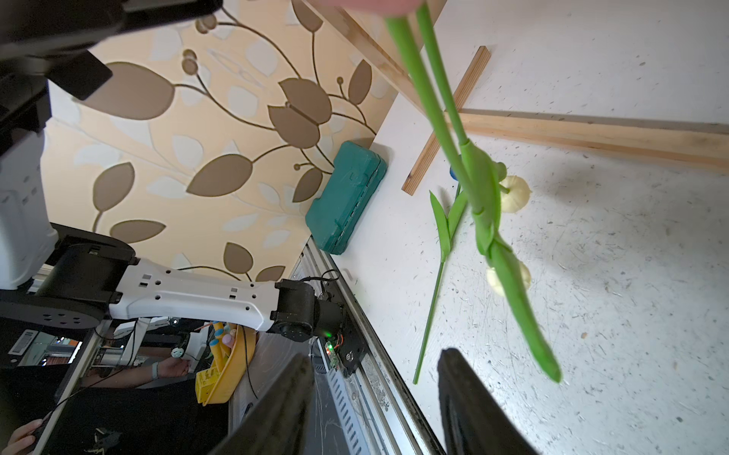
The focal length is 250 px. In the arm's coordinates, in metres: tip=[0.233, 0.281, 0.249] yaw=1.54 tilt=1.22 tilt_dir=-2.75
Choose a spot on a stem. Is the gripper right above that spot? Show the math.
Stem: pixel (436, 289)
Where the gripper would land: (569, 385)
Error right in the image ≈ -0.125 m
Error up in the image ≈ 0.114 m
Image right, in the arm's axes = (cos(yaw), sin(yaw)) = (cos(1.54), sin(1.54)) = (0.031, 1.000)
Image up, in the arm's axes = (-sin(yaw), cos(yaw)) = (-1.000, 0.031)
Move = error right * image right + error up * image up = -0.125 * (0.031, 1.000) + 0.114 * (-1.000, 0.031) = (-0.118, -0.121) m
Target = tip + move = (0.233, 0.281) + (-0.118, -0.121) = (0.115, 0.160) m
Length of the move = sqrt((-0.118)^2 + (-0.121)^2) = 0.169 m
Lined up (within 0.02 m)? 0.169 >= 0.02, so no
